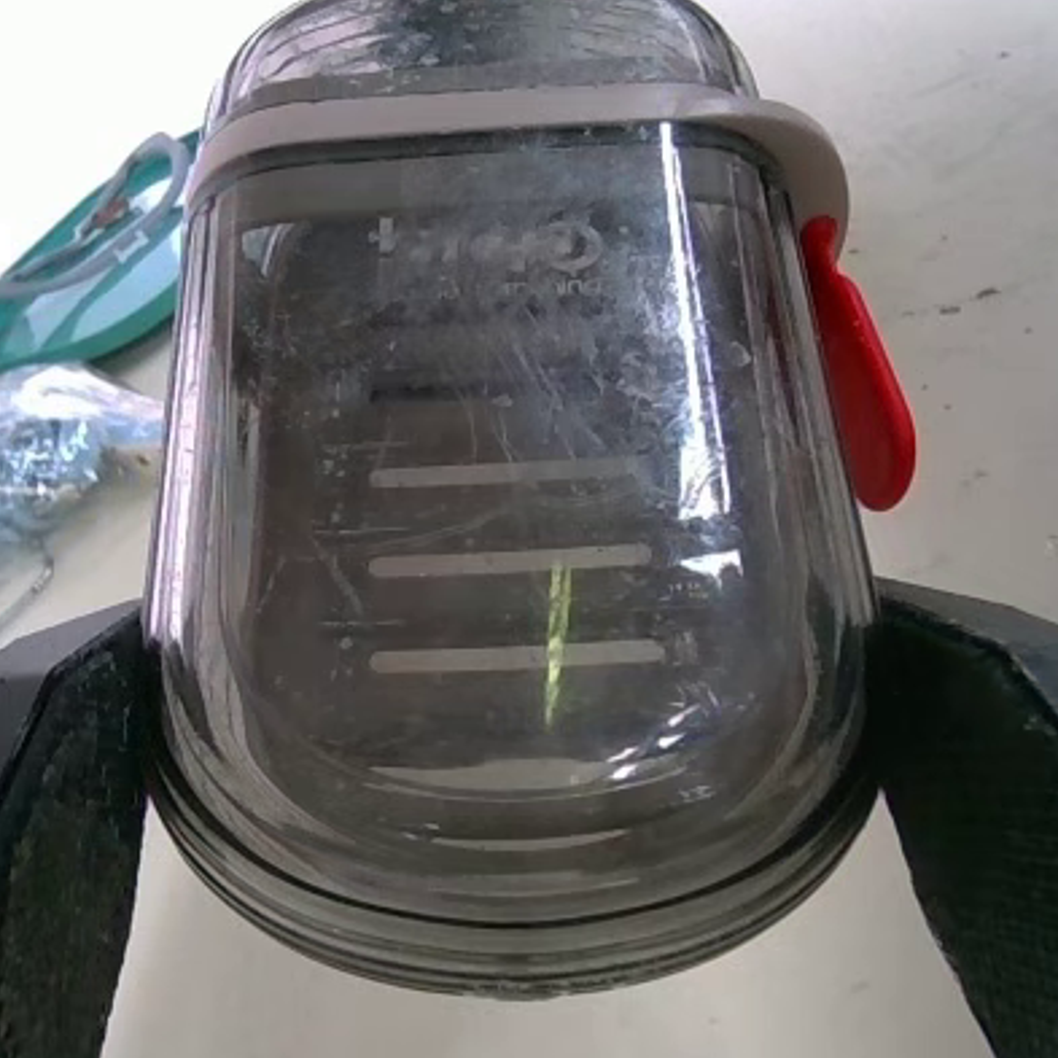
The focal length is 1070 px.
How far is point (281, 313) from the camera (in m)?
0.10
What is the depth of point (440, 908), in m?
0.08
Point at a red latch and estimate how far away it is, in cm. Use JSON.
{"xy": [854, 386], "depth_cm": 10.8}
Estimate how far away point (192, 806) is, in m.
0.09
